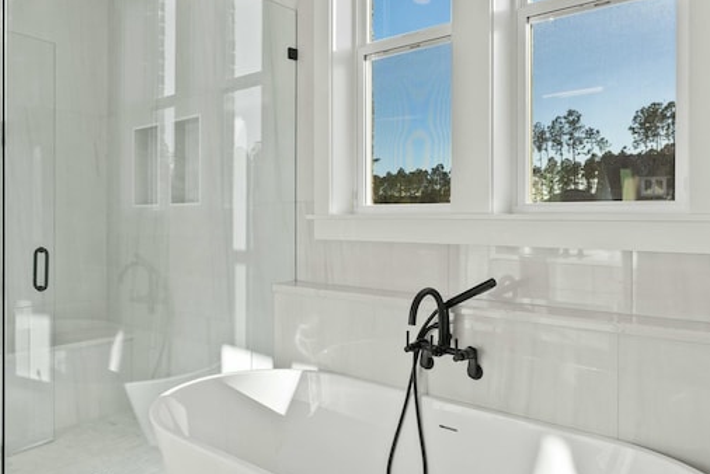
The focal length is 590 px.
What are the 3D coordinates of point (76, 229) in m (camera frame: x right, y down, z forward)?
(-0.93, -0.03, 1.94)

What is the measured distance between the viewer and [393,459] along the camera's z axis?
6.60 ft

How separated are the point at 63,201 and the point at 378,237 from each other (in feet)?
3.70

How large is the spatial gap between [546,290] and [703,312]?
1.41 feet

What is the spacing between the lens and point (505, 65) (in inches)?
81.4

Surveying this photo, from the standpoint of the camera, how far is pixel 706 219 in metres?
1.60

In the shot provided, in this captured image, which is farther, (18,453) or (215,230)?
(215,230)

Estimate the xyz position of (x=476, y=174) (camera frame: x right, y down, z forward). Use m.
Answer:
(0.42, -0.22, 2.08)

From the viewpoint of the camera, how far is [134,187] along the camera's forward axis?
2045mm

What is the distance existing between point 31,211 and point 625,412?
1895 mm

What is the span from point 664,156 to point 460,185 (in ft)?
2.07

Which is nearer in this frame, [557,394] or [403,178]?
[557,394]

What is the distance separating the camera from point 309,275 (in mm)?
2565

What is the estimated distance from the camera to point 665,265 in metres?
1.70

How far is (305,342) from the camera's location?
2.44 metres

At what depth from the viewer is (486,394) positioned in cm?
197

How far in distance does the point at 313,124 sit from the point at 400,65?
44 cm

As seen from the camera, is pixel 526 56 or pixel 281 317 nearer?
pixel 526 56

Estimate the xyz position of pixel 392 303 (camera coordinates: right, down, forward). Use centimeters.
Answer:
(13, 24, 217)

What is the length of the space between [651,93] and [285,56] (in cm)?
144

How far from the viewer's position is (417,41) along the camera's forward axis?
232cm
